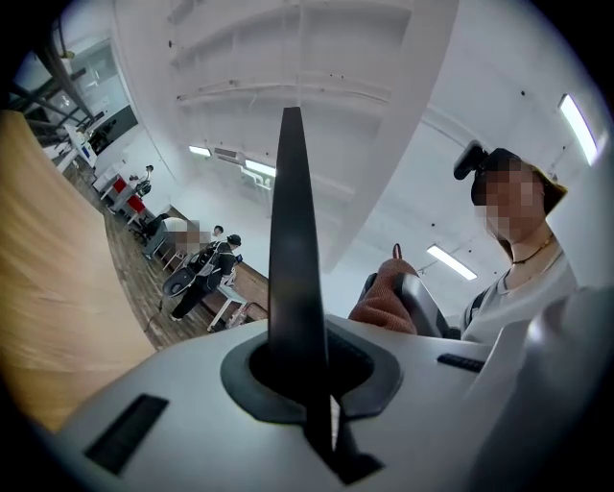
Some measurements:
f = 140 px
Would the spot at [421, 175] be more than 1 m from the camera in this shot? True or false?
true

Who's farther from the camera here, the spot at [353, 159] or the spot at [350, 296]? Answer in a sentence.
Comparing the spot at [350, 296] and the spot at [353, 159], the more distant object is the spot at [350, 296].

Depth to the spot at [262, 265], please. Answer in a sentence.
Looking through the camera, the spot at [262, 265] is about 3.54 m away.

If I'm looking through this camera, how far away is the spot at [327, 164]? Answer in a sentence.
In camera coordinates, the spot at [327, 164] has a depth of 2.68 m.

